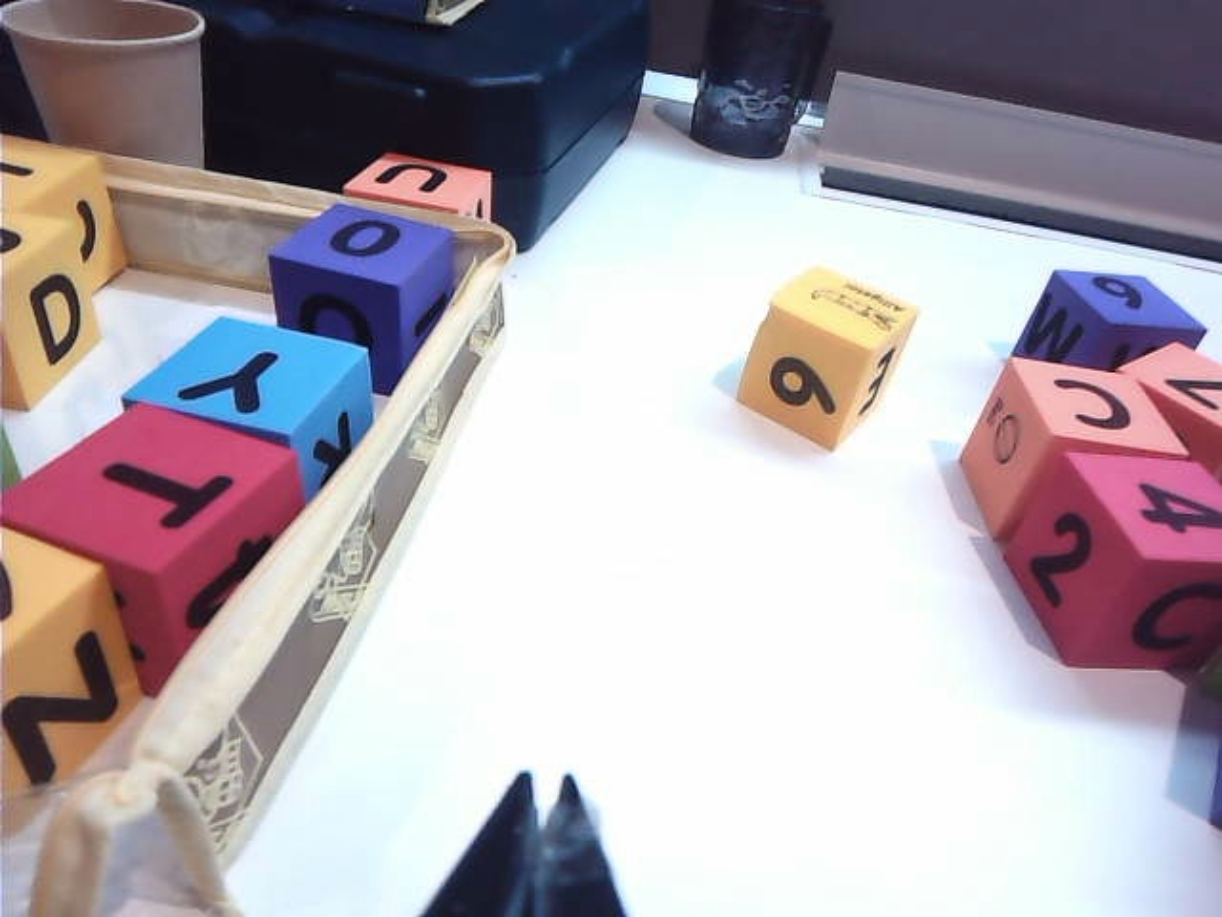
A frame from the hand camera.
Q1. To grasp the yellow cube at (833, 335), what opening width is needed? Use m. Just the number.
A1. 0.061

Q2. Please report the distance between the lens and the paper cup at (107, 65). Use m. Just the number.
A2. 0.349

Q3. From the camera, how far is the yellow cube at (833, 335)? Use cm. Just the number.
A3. 33.5

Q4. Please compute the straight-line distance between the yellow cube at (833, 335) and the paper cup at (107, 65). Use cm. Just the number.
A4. 30.9

